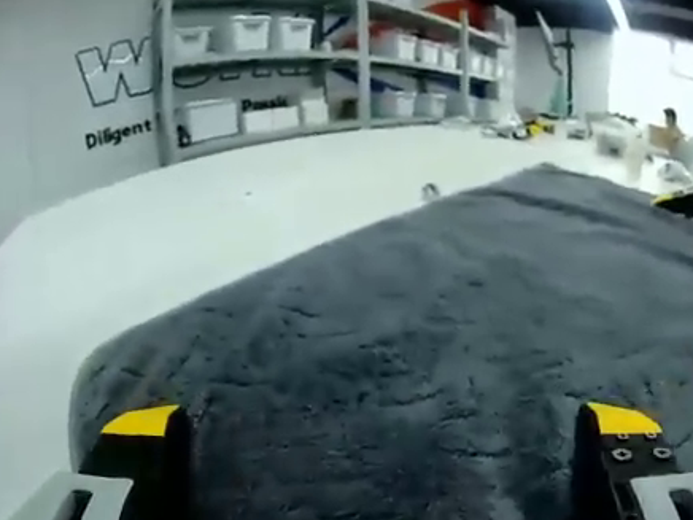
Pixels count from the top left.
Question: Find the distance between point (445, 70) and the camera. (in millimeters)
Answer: around 3085 millimeters

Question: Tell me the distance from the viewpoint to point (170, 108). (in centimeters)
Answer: around 165.2 centimeters

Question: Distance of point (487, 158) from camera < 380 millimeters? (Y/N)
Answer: N

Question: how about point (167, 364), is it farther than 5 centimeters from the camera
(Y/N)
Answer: Y

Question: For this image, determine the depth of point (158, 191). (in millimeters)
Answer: around 527 millimeters

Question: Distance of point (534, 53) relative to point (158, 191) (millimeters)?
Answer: around 6427 millimeters

